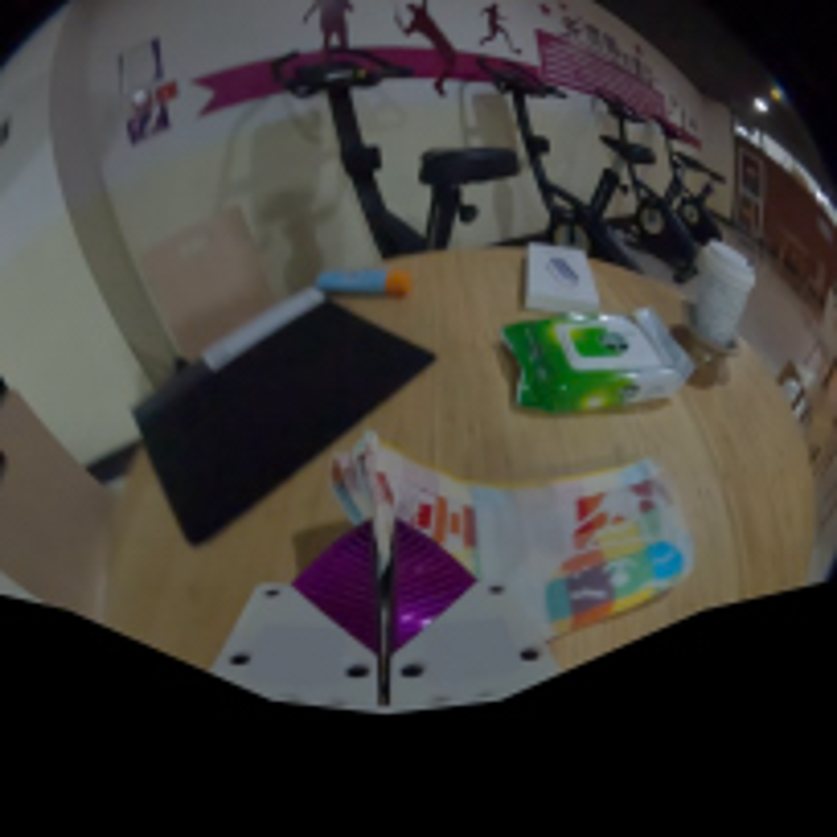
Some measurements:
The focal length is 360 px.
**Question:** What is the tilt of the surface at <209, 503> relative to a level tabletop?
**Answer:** roughly 2 deg

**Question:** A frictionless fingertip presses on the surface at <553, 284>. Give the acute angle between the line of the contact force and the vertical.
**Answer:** roughly 3 deg

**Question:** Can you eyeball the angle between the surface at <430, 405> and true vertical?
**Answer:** roughly 90 deg

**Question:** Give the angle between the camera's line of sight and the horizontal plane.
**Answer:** roughly 48 deg

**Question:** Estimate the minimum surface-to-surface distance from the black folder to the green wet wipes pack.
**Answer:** roughly 0.079 m

